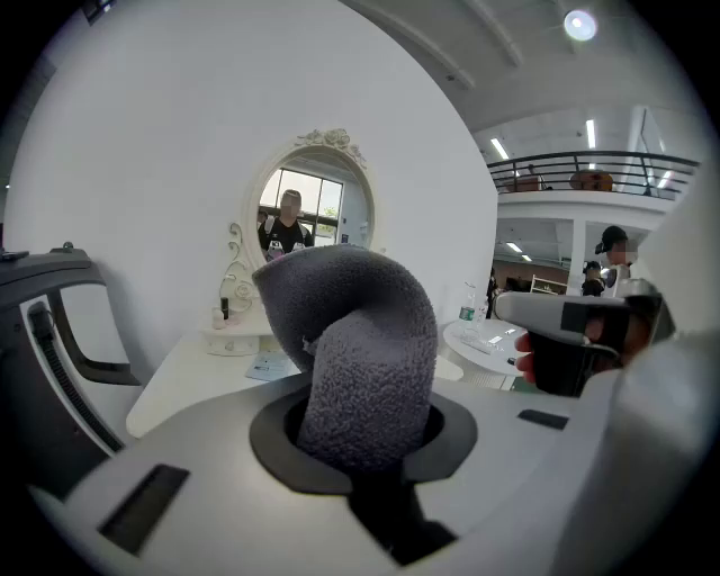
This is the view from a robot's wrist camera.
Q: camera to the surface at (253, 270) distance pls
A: 51.5 cm.
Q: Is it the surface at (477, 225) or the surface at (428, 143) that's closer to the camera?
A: The surface at (428, 143).
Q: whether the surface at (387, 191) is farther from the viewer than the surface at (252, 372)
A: Yes.
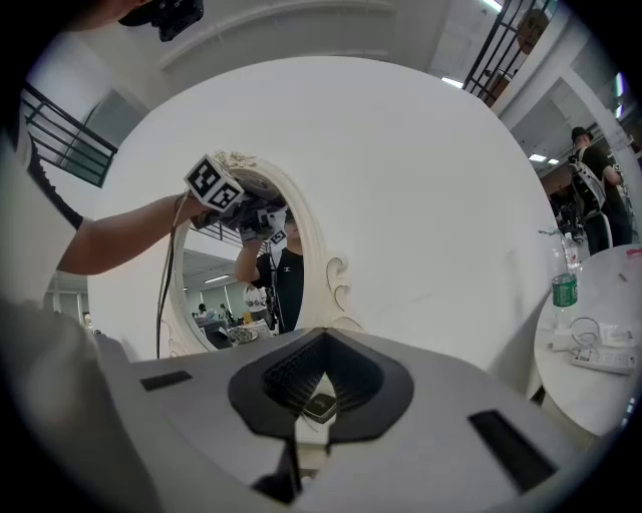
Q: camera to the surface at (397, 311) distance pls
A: 31.2 cm.
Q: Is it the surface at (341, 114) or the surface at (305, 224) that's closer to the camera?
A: The surface at (305, 224).
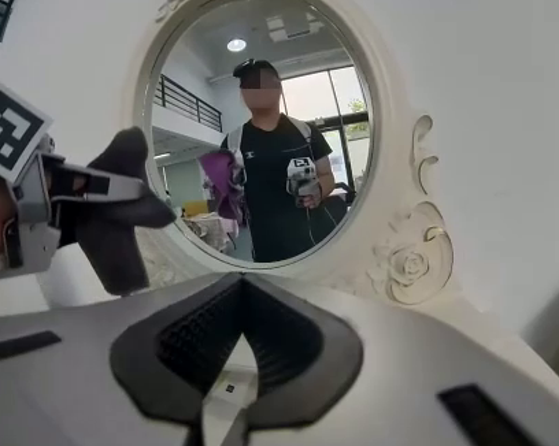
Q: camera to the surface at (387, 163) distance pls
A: 28.5 cm.
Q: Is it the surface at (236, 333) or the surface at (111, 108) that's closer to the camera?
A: The surface at (236, 333).
